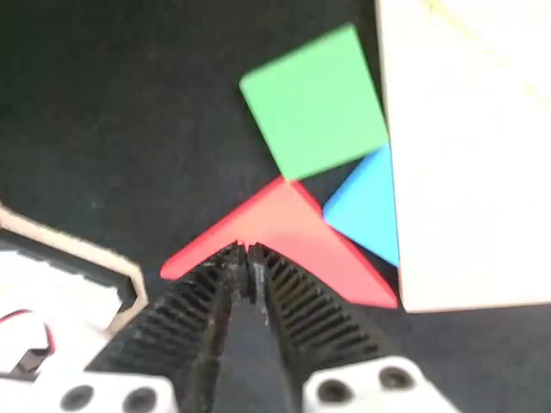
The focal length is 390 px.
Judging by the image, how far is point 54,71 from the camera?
12.8cm

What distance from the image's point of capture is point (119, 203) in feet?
0.497

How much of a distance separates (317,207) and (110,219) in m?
0.082

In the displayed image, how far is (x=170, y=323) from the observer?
9.3 cm

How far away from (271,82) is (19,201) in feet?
0.375

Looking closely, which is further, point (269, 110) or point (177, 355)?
point (269, 110)

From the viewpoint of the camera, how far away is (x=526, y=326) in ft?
0.551

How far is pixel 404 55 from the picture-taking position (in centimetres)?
11.4

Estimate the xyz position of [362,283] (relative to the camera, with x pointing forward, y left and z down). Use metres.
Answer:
(0.156, -0.037, 0.033)

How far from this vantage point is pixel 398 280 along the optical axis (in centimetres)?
16.1

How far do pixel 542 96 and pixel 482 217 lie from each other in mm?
43

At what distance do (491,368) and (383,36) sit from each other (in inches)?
6.31

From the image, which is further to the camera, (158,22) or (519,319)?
(519,319)

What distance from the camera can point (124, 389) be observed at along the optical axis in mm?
73

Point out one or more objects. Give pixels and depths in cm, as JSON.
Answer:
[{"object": "red triangle", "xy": [283, 232], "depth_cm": 14.6}]

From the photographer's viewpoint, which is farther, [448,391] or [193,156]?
[448,391]

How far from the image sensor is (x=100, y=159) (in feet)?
0.468

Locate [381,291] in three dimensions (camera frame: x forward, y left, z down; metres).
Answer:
(0.157, -0.045, 0.036)
